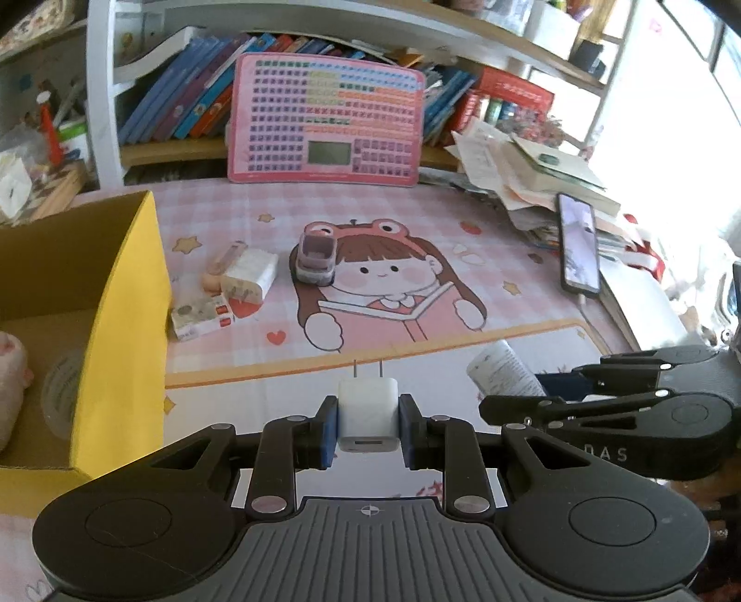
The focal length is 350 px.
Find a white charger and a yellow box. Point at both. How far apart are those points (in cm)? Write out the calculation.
White charger: pixel (368, 412), depth ≈ 13.4 cm
Yellow box: pixel (125, 300), depth ≈ 16.8 cm
Gap in the image plane ≈ 15.3 cm
Depth gap = 16.8 − 13.4 = 3.4 cm
Total distance = √(gap in the image plane² + depth gap²) = √(15.3² + 3.4²) = 15.7 cm
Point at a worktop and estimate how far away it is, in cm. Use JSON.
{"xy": [463, 259], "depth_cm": 44.8}
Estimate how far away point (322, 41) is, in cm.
43.6
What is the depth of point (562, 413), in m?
0.142
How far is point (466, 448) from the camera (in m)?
0.082
